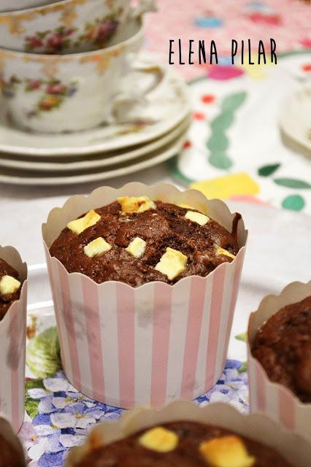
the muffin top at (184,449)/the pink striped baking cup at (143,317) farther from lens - The pink striped baking cup.
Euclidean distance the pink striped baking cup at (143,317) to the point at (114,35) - 16 cm.
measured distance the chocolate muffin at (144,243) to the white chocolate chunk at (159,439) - 9 cm.
